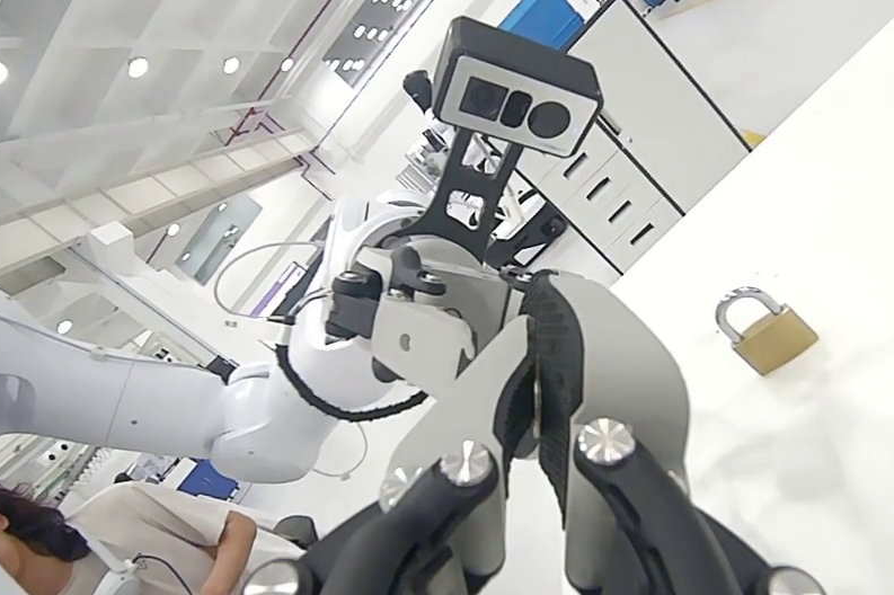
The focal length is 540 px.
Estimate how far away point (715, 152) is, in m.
1.760
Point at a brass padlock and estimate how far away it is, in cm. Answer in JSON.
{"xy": [773, 340], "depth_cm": 33.8}
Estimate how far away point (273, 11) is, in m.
5.021
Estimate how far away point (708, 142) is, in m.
1.748
